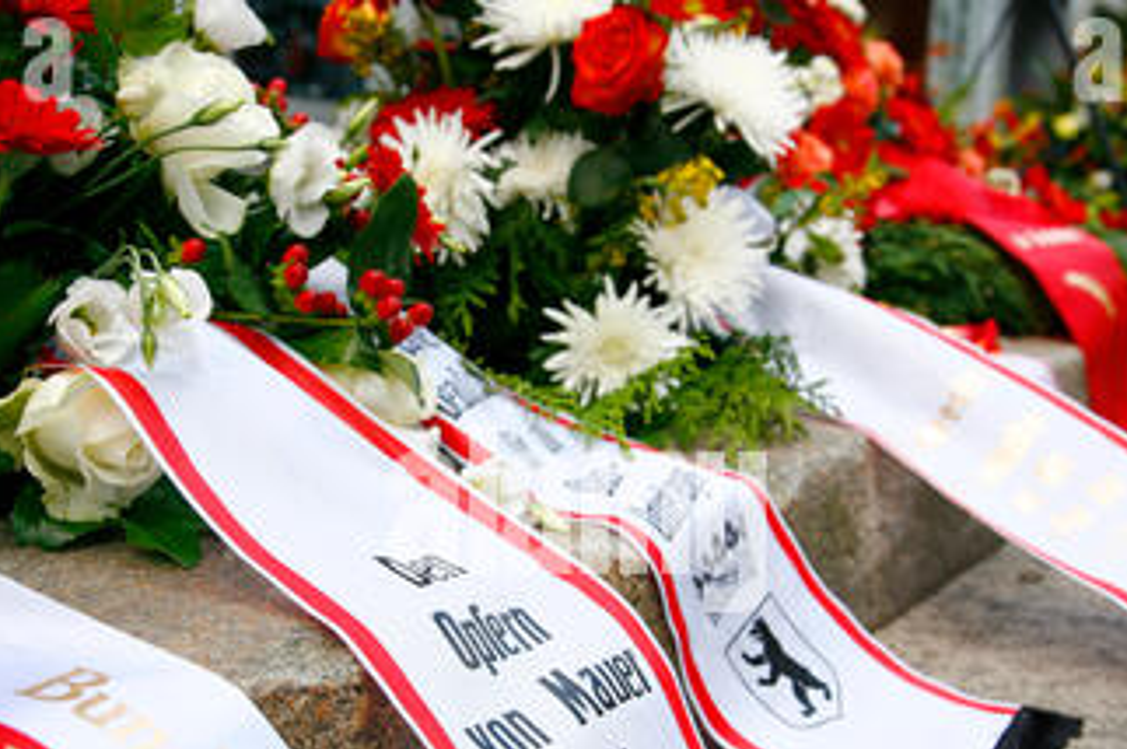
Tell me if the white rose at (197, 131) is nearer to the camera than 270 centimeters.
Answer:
Yes.
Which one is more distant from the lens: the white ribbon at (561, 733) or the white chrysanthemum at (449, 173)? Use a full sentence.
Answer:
Of the white ribbon at (561, 733) and the white chrysanthemum at (449, 173), the one farther from the camera is the white chrysanthemum.
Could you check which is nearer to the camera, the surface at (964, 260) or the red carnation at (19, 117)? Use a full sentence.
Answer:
Comparing how far the surface at (964, 260) and the red carnation at (19, 117) are from the camera, the nearer is the red carnation at (19, 117).
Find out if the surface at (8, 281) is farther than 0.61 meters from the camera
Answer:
Yes.
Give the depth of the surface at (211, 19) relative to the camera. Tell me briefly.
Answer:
The surface at (211, 19) sits 129.6 centimeters from the camera.
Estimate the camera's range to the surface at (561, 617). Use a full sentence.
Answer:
Seen from the camera, the surface at (561, 617) lies at a depth of 121.2 centimeters.
